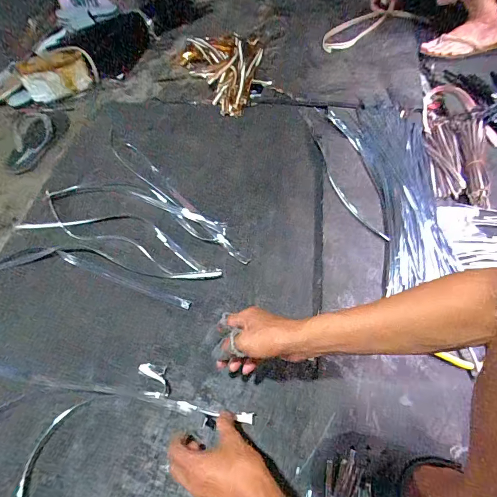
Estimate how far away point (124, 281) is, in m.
0.679
